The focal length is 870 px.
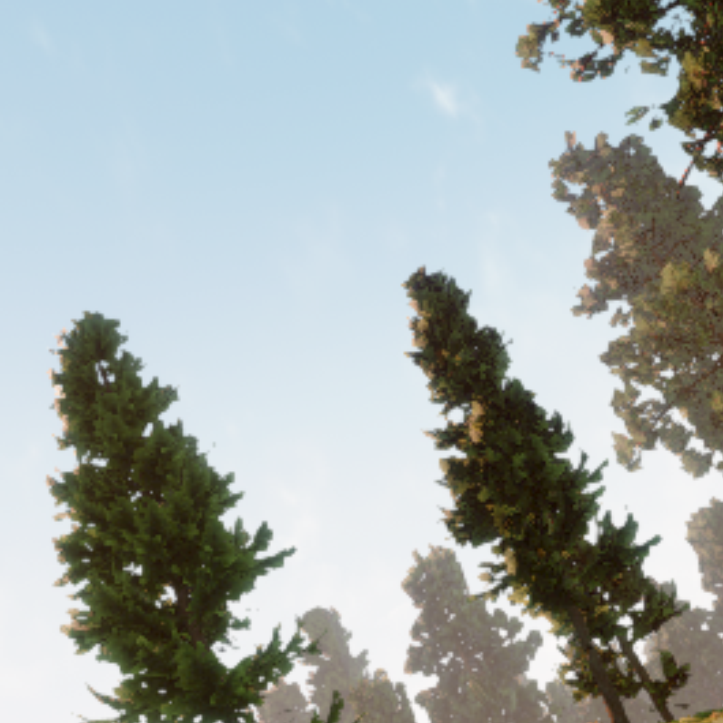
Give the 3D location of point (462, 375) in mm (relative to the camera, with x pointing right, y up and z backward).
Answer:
(3204, -473, -26479)

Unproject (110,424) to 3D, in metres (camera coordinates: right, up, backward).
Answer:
(-5.89, -1.64, -22.80)

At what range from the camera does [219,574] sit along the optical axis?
20.0m

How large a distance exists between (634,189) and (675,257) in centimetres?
736

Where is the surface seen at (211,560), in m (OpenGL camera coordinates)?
(-3.11, -4.41, -19.65)

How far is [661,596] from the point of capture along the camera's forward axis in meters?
29.9

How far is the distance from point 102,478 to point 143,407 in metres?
2.27

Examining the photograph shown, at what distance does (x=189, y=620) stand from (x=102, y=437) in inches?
200

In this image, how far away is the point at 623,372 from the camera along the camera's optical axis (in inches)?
2779

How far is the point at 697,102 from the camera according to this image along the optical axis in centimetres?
2889

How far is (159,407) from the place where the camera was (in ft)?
80.1

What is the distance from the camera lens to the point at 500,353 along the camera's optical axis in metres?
27.7

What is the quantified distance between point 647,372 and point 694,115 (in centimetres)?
3535

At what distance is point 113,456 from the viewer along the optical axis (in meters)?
22.8

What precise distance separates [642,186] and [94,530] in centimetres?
6125

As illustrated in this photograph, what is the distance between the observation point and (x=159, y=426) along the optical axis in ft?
74.6

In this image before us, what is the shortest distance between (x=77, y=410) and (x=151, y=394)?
5.77 ft

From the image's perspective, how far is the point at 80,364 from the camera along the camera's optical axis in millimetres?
25431
